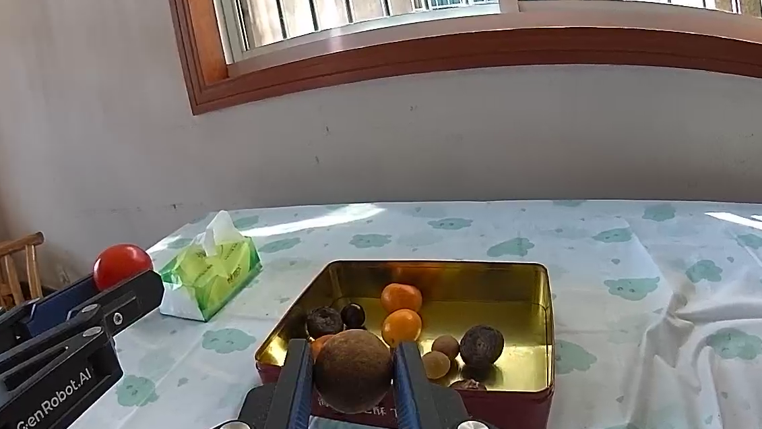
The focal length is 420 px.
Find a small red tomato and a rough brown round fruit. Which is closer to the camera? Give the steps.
Small red tomato: pixel (120, 261), depth ~ 17.7 cm
Rough brown round fruit: pixel (353, 371), depth ~ 11.3 cm
Depths: 11.3 < 17.7
Closer: rough brown round fruit
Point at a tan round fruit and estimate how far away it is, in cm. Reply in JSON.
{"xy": [439, 361], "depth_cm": 33.2}
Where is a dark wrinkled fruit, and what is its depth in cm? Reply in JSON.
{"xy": [323, 322], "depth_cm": 40.3}
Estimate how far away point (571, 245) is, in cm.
49.4
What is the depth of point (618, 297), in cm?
37.7
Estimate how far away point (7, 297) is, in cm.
100.2
